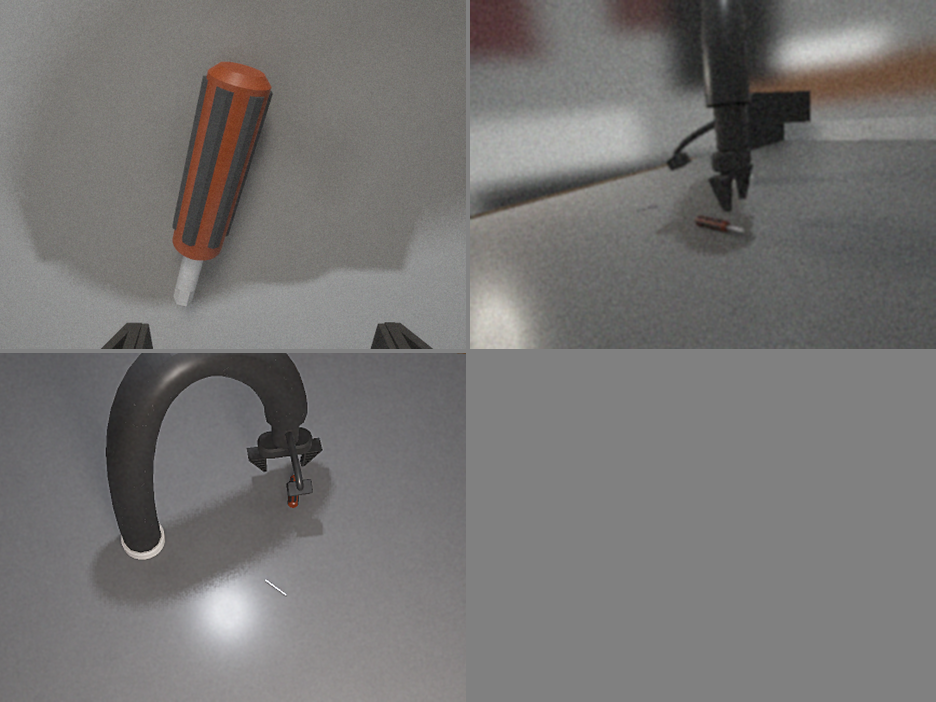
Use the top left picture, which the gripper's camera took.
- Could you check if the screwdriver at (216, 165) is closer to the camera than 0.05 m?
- Nope.
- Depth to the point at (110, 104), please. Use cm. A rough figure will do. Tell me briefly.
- The point at (110, 104) has a depth from the camera of 12 cm.
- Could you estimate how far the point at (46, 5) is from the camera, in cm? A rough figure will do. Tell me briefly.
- Seen from the camera, the point at (46, 5) lies at a depth of 11 cm.
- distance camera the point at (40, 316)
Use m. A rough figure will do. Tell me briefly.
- The distance between the lens and the point at (40, 316) is 0.18 m.
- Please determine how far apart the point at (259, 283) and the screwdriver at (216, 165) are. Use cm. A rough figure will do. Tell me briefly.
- The point at (259, 283) and the screwdriver at (216, 165) sit about 8 cm from each other.
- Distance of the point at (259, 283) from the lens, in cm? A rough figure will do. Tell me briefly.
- The point at (259, 283) sits 16 cm from the camera.
